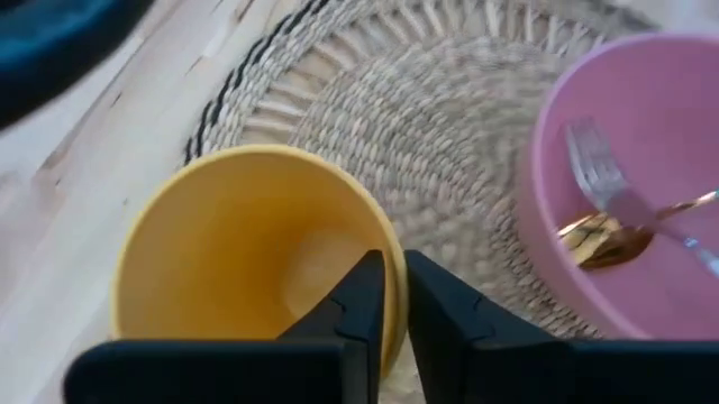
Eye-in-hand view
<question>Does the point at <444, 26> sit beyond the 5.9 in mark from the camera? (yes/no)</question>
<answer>yes</answer>
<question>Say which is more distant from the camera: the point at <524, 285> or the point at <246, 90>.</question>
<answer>point at <246, 90></answer>
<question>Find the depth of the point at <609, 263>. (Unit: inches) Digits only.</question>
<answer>7.9</answer>
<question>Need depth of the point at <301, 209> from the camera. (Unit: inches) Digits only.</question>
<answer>5.7</answer>
